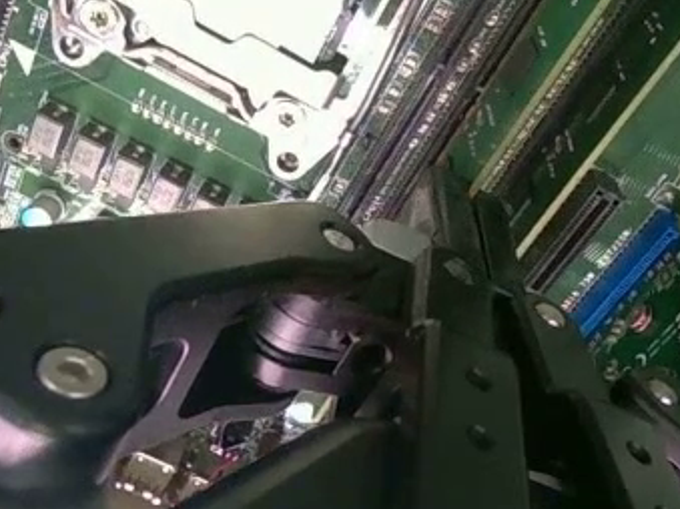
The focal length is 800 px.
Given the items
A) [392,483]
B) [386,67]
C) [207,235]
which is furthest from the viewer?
[386,67]

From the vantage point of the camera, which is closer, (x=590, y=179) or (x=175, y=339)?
(x=175, y=339)

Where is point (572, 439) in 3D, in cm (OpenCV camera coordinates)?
(3.0, 2.4, 9.9)

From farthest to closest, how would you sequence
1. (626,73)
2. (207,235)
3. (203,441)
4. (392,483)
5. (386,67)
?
(203,441), (386,67), (626,73), (207,235), (392,483)

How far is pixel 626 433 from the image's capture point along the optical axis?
97 mm

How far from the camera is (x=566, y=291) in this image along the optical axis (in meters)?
0.203

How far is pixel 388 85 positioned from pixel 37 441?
0.130 meters

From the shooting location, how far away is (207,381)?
10.8 centimetres

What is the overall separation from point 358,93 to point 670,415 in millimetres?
102

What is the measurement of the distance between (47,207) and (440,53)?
10.6 centimetres

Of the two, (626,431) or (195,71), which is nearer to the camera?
(626,431)

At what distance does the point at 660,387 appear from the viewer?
0.119 metres

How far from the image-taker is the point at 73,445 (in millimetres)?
70

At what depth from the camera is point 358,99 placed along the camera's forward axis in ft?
0.600

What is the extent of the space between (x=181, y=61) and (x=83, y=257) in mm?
102

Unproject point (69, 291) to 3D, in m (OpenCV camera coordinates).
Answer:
(-0.028, 0.004, 0.084)

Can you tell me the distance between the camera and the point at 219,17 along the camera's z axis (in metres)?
0.173

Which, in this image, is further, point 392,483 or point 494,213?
point 494,213

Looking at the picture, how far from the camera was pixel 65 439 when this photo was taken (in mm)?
69

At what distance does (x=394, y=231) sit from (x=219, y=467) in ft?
0.424

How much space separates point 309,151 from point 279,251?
0.288ft

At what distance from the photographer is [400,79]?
18.0 cm

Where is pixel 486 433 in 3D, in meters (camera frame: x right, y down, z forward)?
(0.016, 0.020, 0.086)
